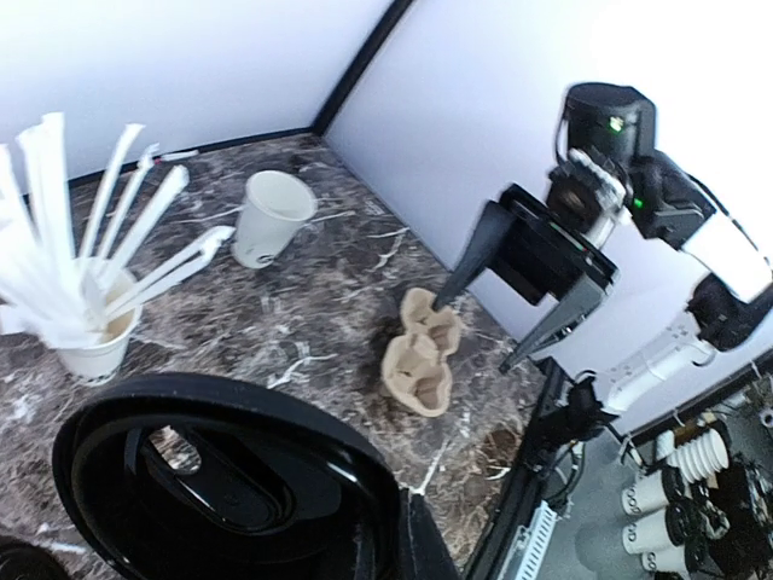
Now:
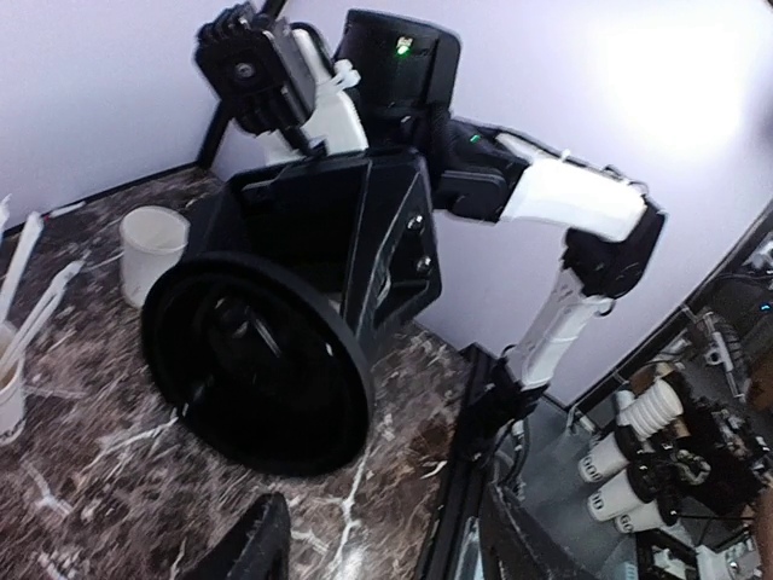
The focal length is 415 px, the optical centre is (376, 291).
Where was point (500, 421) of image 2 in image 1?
[565, 438]
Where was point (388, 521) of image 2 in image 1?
[450, 516]
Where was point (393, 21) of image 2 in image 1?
moved
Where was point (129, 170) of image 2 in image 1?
[245, 127]
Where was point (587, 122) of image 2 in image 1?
[701, 167]
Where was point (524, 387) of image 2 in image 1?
[603, 410]
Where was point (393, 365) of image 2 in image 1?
[478, 365]
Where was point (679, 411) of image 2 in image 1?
[725, 464]
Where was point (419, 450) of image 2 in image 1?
[488, 452]
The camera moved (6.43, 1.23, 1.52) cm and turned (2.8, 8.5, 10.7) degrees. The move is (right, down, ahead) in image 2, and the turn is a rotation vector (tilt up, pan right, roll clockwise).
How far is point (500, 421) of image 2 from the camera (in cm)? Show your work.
Match in image 1: (565, 438)
Lens distortion: too large to triangulate
Estimated depth ≈ 61.7 cm
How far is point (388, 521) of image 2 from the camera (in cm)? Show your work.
Match in image 1: (450, 516)
Lens distortion: too large to triangulate
Estimated depth ≈ 45.7 cm
